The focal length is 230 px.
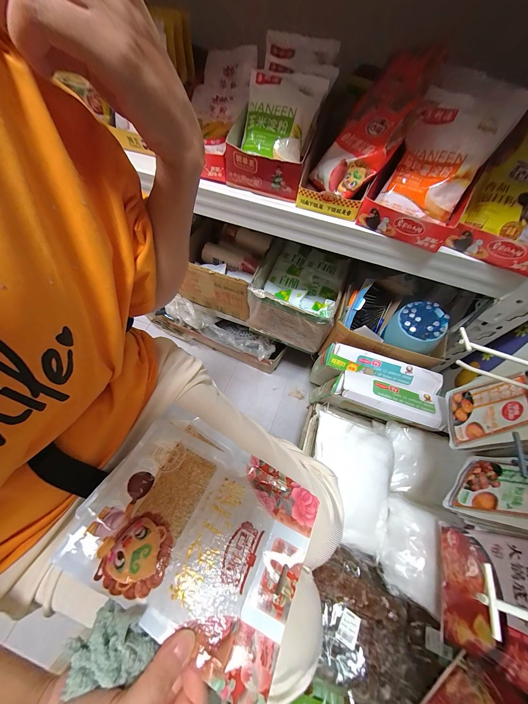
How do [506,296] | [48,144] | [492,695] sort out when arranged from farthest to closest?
[506,296]
[492,695]
[48,144]

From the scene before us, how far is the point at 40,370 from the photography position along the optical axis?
0.574 ft

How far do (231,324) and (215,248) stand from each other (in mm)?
259

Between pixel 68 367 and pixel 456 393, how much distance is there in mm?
587

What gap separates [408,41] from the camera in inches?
15.25

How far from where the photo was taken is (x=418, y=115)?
1.212 ft

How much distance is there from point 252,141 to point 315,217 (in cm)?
18.4

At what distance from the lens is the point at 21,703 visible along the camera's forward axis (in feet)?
0.57

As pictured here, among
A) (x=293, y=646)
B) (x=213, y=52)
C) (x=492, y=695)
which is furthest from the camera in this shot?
(x=213, y=52)

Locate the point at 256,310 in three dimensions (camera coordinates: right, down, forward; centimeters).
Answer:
(-2.0, -11.3, 63.8)

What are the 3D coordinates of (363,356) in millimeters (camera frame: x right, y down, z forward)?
(240, 11, 561)

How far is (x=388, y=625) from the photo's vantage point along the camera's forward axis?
1.287 ft

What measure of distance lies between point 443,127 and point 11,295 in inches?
23.29

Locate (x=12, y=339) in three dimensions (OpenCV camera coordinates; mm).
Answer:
(-170, -9, 158)

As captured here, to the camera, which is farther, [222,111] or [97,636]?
[222,111]

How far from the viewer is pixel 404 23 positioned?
1.144ft

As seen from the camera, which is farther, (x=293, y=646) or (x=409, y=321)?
(x=409, y=321)

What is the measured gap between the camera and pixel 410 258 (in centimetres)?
43.6

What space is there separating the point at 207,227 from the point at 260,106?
0.45m

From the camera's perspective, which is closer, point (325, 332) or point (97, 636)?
point (97, 636)

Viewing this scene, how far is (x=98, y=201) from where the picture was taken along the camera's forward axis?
21.0 centimetres

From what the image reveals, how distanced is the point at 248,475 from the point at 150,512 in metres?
0.11

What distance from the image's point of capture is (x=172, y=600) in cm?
20.8
